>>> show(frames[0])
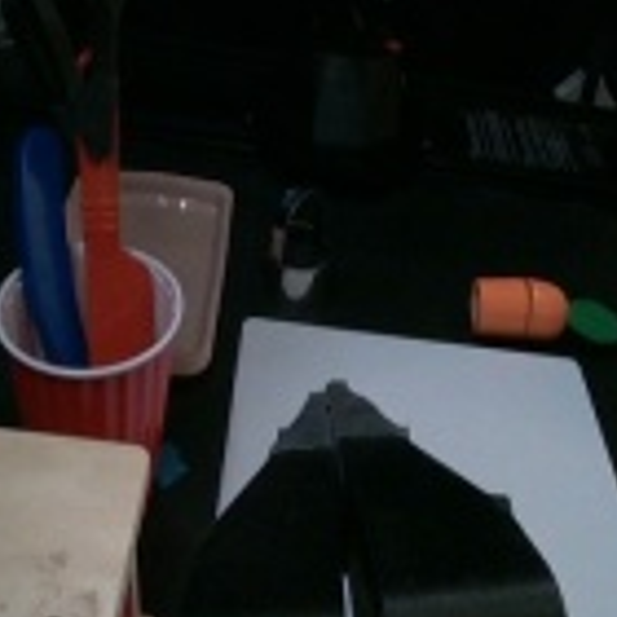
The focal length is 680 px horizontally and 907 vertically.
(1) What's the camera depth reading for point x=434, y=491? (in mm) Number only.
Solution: 98
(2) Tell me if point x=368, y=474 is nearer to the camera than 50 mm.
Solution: Nope
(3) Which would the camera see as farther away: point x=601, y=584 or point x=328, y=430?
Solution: point x=601, y=584
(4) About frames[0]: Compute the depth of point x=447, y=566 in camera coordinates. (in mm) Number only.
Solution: 79
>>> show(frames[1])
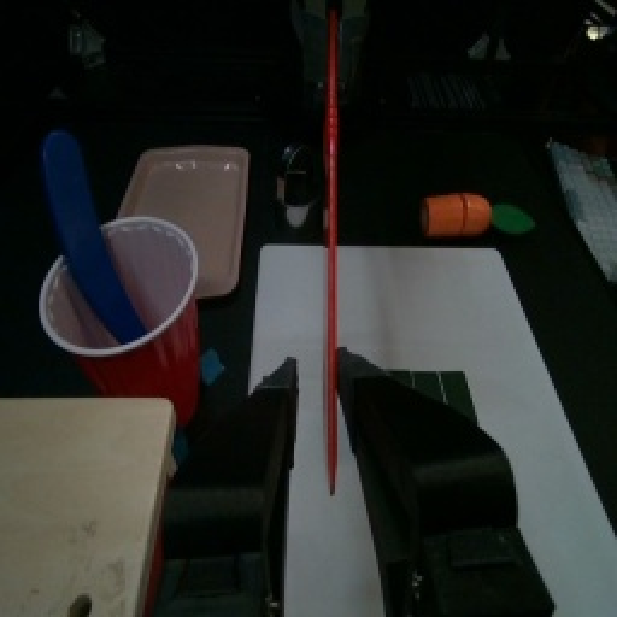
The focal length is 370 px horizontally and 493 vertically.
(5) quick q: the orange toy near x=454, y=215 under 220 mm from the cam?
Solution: Nope
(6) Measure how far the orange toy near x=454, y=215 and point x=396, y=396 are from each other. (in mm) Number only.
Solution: 358
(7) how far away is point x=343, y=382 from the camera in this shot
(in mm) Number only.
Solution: 131
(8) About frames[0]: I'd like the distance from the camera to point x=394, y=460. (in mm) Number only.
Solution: 108
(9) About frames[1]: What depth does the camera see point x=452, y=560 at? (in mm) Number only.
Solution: 68
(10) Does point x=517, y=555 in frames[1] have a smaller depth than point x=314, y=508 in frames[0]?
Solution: Yep
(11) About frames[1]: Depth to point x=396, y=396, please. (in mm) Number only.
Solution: 101
